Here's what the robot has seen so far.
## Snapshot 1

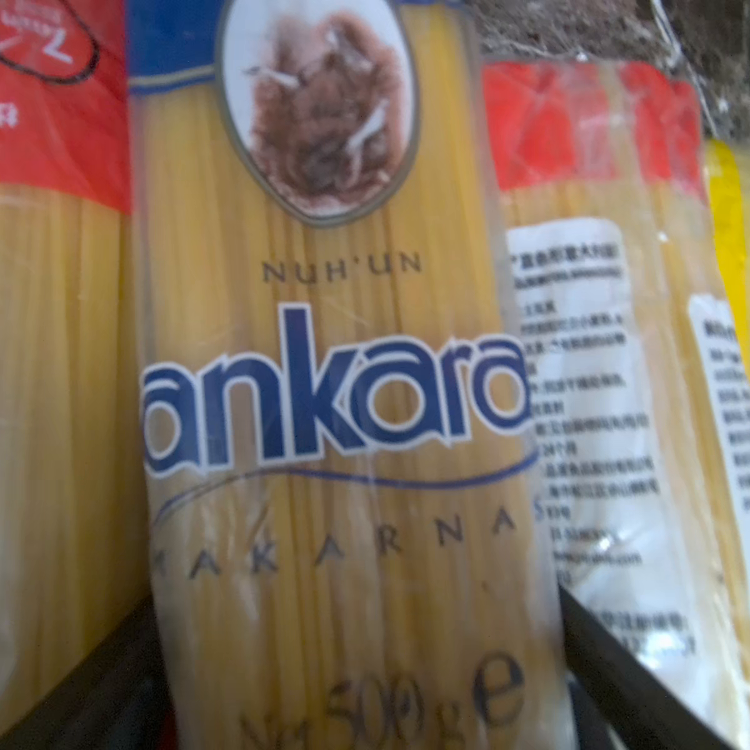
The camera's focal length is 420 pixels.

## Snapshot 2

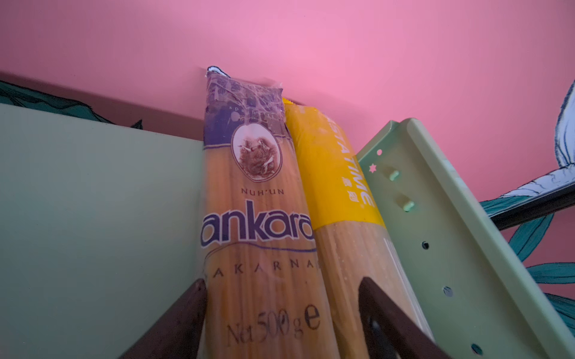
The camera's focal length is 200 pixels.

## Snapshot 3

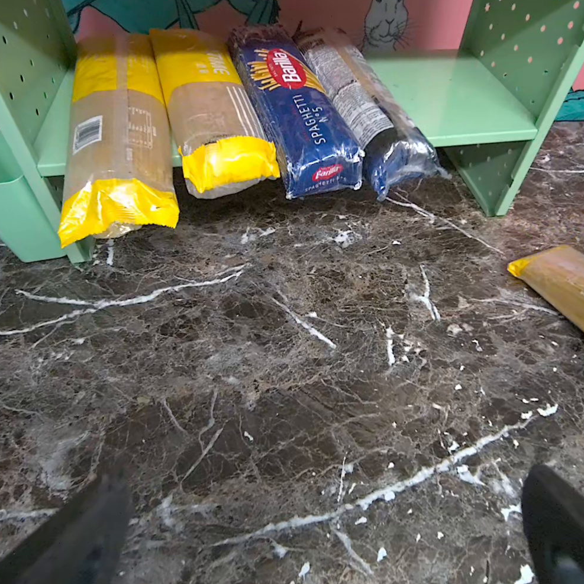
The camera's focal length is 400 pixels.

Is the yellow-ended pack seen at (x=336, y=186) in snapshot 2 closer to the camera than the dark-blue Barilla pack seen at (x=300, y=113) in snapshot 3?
Yes
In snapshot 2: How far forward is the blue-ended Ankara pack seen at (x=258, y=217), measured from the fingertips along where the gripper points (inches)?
Roughly 1.4 inches
